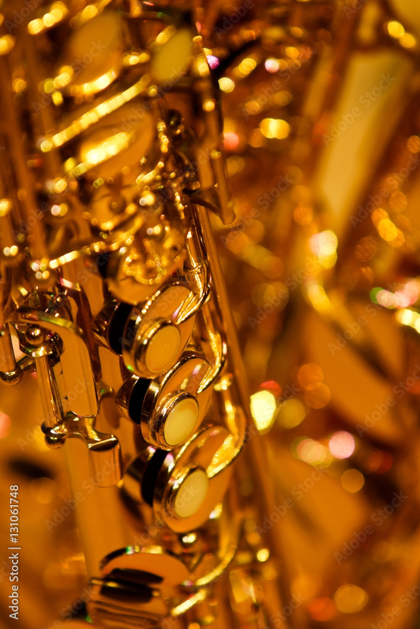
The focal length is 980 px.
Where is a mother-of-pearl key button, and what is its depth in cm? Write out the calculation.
Pixel: (181, 421)
Endpoints: (168, 445), (192, 397)
Size in the image = sqrt((192 - 168)**2 + (445 - 397)**2) = 54 px
True size ~ 1.4 cm
Depth = focal length * true size / size in the image = 980 * 1.4 / 54 = 25.4 cm
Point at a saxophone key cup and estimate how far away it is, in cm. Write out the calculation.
Pixel: (193, 479)
Endpoints: (168, 526), (222, 426)
Size in the image = sqrt((222 - 168)**2 + (526 - 426)**2) = 114 px
True size ~ 3.3 cm
Depth = focal length * true size / size in the image = 980 * 3.3 / 114 = 28.4 cm
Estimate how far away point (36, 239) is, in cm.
23.2
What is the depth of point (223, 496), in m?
0.300
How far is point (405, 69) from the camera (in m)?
0.405
